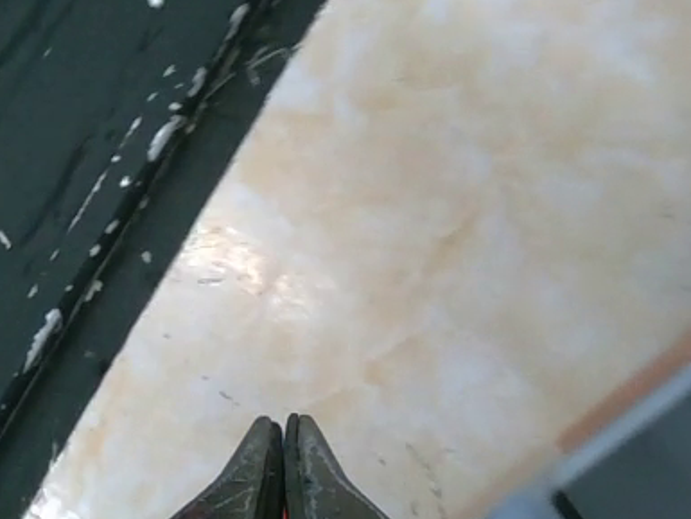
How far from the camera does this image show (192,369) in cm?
21.0

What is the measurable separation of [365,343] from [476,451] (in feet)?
0.146

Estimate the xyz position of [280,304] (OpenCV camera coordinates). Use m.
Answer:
(-0.018, 0.013, 0.216)

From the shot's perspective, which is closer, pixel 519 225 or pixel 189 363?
pixel 189 363

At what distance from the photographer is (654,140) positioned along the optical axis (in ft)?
0.789

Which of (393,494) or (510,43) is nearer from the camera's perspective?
(393,494)

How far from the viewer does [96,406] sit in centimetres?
20.5

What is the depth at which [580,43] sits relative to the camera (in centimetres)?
24.0

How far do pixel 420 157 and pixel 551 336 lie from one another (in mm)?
64

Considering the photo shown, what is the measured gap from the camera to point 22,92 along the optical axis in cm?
20.9

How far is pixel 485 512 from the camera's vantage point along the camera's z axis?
21.9 centimetres

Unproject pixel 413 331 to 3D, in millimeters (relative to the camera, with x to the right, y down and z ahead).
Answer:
(19, 21, 222)

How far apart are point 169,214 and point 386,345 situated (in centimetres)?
7.1

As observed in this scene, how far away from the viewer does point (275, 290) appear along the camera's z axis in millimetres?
217

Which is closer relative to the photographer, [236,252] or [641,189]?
[236,252]

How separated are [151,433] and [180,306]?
3.6 cm

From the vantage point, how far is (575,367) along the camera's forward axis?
22.8 centimetres

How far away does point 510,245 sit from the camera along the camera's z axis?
0.229 meters

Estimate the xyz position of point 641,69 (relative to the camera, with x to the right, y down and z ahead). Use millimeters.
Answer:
(88, -57, 243)

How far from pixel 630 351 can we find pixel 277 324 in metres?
0.105

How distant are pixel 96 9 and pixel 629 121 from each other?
0.157 metres
